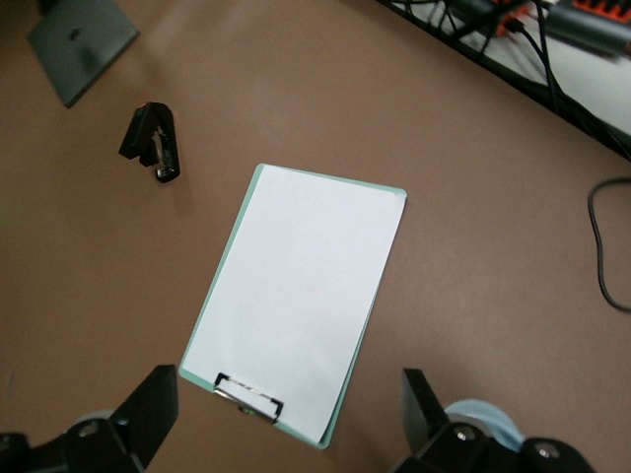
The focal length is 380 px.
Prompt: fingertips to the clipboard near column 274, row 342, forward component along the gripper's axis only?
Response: 28.9cm

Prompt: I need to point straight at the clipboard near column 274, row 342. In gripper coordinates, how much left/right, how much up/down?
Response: 3.9cm to the left; 10.1cm down

